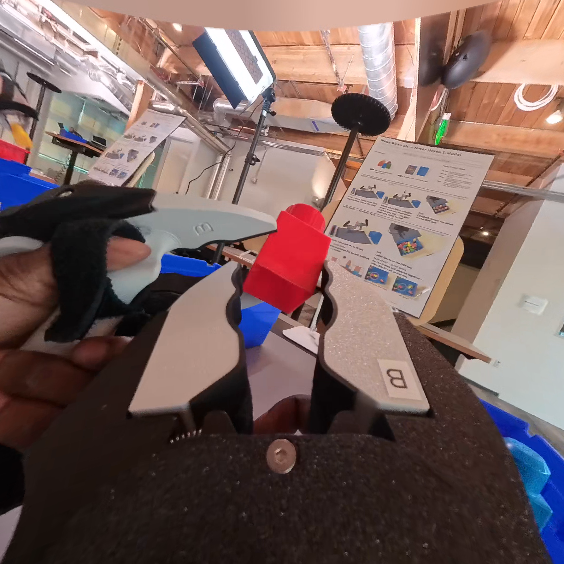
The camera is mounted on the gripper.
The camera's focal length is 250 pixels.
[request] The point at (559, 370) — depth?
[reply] 345.2 centimetres.
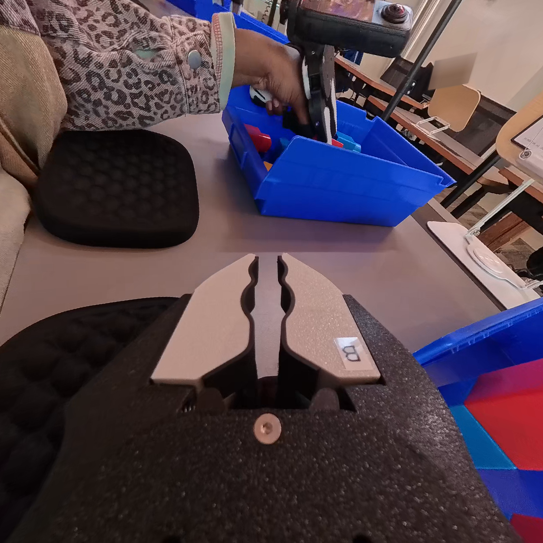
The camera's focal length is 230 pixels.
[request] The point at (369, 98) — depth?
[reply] 189.5 centimetres.
